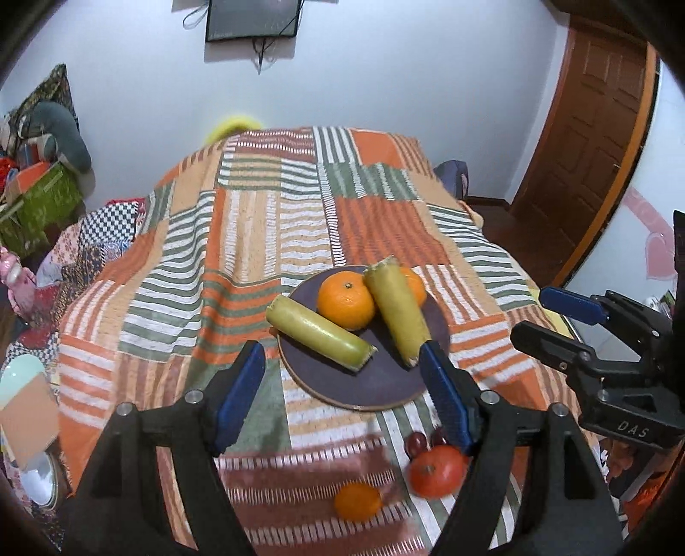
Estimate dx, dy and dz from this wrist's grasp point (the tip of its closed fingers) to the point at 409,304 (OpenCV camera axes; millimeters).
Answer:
(65, -7, 124)

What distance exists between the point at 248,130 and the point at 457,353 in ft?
4.20

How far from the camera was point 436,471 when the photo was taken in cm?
15.4

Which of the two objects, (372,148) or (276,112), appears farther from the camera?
(276,112)

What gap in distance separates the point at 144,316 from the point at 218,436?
0.905 feet

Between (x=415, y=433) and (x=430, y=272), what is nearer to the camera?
(x=415, y=433)

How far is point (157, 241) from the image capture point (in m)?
0.38

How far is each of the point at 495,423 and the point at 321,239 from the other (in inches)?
14.15

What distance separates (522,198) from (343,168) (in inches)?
78.64

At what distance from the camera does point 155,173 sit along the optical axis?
1037 mm

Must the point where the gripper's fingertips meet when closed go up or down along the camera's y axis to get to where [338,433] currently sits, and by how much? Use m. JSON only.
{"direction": "down", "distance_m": 0.109}

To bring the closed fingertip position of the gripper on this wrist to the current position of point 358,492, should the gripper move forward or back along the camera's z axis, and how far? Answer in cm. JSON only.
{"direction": "forward", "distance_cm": 2.2}

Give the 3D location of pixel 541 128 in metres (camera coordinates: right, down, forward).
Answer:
(1.566, -1.161, 1.381)

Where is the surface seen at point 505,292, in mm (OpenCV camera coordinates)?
(259, 27, 362)

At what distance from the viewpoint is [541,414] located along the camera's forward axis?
0.203 ft

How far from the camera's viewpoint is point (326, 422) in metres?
0.22

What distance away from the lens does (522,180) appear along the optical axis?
1.74m

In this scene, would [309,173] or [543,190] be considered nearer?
[309,173]

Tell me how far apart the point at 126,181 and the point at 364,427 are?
1554mm

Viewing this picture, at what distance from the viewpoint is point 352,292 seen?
0.27 metres

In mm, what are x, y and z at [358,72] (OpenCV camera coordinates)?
(77, -1005, 1009)

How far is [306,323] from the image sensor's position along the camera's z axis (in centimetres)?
25.1

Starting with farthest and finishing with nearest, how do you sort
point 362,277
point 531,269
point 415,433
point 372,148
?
point 531,269
point 372,148
point 362,277
point 415,433

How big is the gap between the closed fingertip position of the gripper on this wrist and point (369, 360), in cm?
15.6

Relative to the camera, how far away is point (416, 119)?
1284mm

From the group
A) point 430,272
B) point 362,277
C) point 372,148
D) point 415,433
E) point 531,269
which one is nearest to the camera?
point 415,433

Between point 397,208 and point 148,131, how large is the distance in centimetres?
125.4
